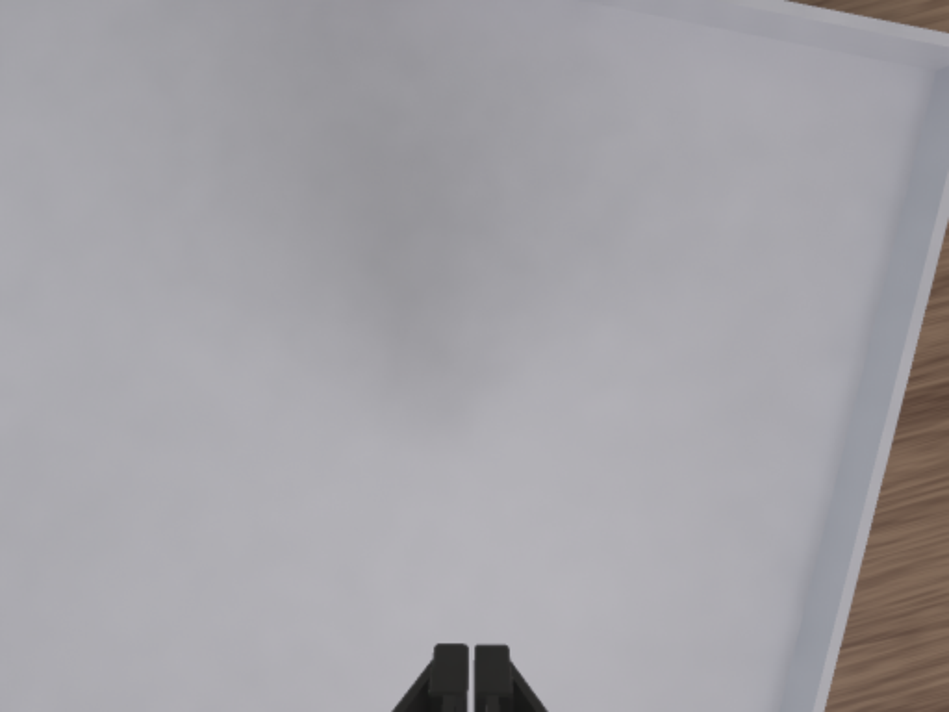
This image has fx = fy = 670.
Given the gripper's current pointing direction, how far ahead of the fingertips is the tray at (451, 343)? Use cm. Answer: About 8.5 cm.
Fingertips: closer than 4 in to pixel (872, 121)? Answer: No.
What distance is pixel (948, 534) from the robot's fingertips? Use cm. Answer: About 17.4 cm.
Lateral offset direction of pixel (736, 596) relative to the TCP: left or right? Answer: Right.
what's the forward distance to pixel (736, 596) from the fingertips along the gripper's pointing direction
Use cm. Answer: About 9.0 cm.
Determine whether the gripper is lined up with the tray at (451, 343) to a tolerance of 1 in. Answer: No.
